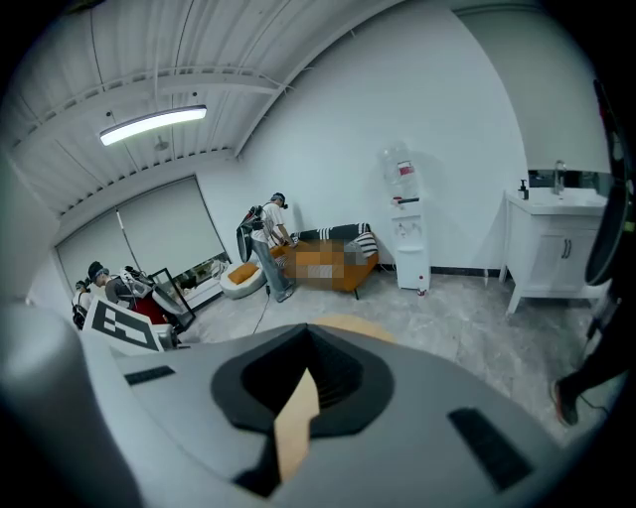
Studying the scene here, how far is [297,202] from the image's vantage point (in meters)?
2.231

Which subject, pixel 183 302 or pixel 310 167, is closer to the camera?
pixel 310 167

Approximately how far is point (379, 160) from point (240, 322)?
2.243 meters

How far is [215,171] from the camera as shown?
2.450 m

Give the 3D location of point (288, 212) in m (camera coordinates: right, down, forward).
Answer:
(-0.384, -0.713, 2.479)

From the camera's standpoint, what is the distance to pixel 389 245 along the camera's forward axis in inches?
61.59

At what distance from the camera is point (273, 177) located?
232.0cm

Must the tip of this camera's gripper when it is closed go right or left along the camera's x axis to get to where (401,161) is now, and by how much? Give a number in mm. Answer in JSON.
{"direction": "right", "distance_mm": 686}

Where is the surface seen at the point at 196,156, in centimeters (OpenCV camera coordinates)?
(-216.6, -186.4, 212.5)

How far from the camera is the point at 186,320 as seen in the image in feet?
6.441

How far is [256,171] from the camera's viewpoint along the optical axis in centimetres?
255.2

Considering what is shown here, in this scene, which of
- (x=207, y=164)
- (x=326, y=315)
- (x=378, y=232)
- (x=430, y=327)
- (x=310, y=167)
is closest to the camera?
(x=430, y=327)

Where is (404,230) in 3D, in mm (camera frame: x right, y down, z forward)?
(766, -199, 1112)

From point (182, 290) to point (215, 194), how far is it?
1.942 metres

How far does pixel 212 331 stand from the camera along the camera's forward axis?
164.5 cm

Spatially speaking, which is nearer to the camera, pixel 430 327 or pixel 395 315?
pixel 430 327

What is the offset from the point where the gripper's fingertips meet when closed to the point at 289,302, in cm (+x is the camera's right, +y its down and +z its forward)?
(-26.2, 53.3, 170.6)

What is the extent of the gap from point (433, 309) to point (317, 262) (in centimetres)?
115.8

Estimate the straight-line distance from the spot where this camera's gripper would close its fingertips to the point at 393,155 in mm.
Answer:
1322

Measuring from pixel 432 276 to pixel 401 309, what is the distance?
57.0 centimetres

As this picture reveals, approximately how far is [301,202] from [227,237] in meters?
1.710

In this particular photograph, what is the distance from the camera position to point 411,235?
1.091 meters

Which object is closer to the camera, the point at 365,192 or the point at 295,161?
the point at 365,192

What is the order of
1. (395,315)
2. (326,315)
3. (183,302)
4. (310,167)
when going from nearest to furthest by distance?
1. (395,315)
2. (326,315)
3. (310,167)
4. (183,302)

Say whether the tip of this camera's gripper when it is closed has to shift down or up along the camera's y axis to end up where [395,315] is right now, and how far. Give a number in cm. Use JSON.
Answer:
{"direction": "down", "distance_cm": 44.2}

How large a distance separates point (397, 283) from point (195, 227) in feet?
11.080

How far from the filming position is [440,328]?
2.629 ft
